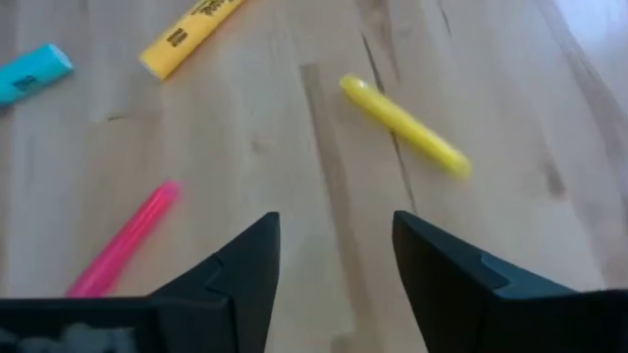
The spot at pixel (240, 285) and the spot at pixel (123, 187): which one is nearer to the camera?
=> spot at pixel (240, 285)
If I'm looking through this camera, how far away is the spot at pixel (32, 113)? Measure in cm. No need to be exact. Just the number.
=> 20
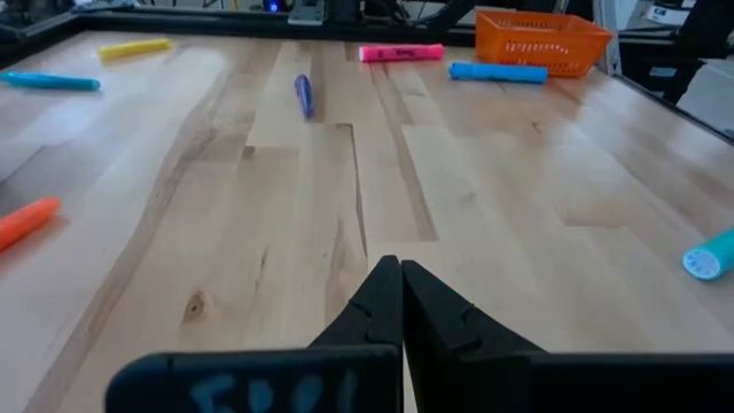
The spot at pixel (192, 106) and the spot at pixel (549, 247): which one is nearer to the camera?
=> spot at pixel (549, 247)
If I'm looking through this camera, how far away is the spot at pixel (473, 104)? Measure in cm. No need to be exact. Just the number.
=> 39
